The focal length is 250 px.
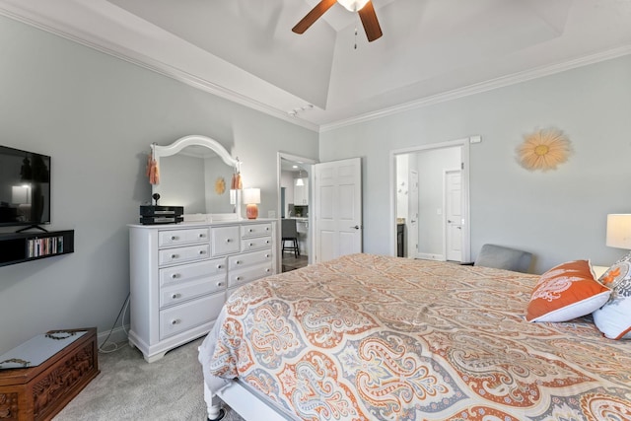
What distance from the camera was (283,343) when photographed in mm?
1146

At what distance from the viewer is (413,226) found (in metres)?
5.74

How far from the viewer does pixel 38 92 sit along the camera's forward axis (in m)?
1.96

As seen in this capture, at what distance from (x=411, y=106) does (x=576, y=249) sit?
249 cm

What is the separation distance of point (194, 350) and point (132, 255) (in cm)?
101

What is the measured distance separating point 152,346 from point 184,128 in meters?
2.16

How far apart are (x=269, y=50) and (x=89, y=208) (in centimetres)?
230

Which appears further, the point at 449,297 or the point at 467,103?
the point at 467,103

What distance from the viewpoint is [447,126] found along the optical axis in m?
3.32

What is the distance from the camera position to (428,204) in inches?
229

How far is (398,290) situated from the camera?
149 centimetres

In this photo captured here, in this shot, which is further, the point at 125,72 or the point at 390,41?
the point at 390,41

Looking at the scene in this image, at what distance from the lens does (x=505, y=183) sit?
2939mm

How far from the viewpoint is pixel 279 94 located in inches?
126

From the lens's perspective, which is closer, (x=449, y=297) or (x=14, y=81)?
(x=449, y=297)

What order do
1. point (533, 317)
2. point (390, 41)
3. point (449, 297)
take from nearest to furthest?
1. point (533, 317)
2. point (449, 297)
3. point (390, 41)

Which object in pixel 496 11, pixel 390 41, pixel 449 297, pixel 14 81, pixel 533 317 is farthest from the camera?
pixel 390 41

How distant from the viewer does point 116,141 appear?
2.33 metres

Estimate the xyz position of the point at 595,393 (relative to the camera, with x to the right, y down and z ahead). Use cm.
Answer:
(72, 47, 65)

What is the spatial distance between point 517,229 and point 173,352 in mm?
3748

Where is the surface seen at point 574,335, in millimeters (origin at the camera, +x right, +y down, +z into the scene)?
(979, 474, 955)

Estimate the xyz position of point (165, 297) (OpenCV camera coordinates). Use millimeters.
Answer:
(-1262, 728, 2117)

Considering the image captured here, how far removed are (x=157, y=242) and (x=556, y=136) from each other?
4012mm
